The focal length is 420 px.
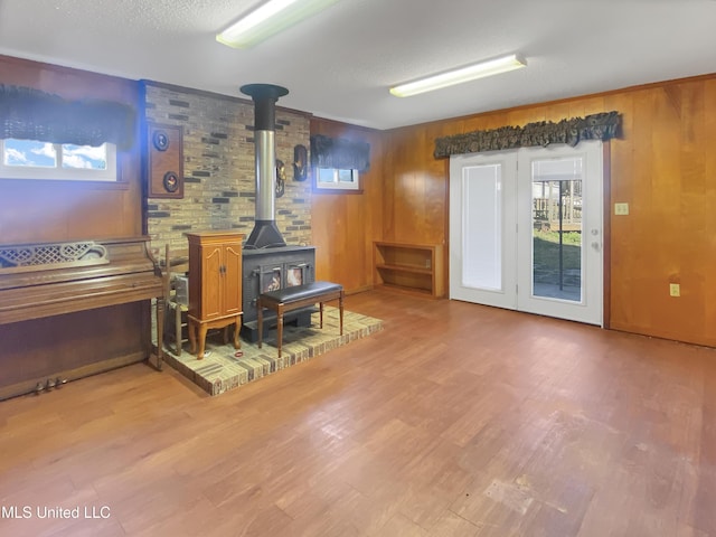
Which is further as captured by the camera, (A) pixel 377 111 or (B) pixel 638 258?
(A) pixel 377 111

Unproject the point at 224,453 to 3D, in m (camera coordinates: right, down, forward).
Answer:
(-0.71, 0.98, 2.23)

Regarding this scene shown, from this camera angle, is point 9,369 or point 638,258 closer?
point 9,369

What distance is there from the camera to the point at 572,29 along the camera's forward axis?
2.76m

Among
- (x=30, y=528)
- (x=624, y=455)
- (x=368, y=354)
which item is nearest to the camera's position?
(x=30, y=528)

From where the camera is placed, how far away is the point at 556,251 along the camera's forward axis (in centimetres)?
479

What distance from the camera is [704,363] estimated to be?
3.46 meters

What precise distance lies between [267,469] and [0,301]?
1.94 metres

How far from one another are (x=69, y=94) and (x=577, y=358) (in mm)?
4673

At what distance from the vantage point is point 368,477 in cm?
203

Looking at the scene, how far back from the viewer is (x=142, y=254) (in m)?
3.43

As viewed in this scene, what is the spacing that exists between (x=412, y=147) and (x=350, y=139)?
2.94 ft

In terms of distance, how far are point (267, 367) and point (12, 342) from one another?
1.78m

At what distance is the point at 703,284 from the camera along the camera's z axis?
3.86 metres

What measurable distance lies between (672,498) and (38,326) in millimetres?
3974

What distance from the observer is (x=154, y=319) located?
3.84 m

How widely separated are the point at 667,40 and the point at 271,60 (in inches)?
112

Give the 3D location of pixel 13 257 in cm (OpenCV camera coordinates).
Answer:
(-226, -7, 278)

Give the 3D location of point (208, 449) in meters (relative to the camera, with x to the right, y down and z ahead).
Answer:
(-0.80, 0.97, 2.27)

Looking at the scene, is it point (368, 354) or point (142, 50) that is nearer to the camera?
point (142, 50)

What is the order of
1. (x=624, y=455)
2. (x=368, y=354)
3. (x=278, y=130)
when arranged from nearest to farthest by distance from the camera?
(x=624, y=455) → (x=368, y=354) → (x=278, y=130)

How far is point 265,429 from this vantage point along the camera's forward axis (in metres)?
2.48

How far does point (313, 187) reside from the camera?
217 inches
